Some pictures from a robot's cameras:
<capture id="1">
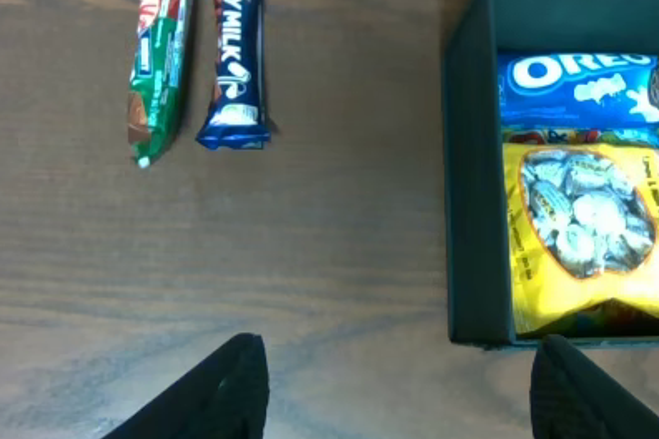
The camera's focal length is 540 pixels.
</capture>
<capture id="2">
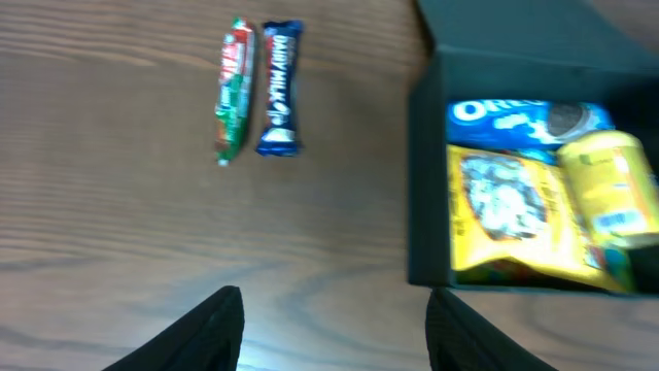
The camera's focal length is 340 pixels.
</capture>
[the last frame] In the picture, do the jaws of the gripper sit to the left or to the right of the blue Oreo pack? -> left
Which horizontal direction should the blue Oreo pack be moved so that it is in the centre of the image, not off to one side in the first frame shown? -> left
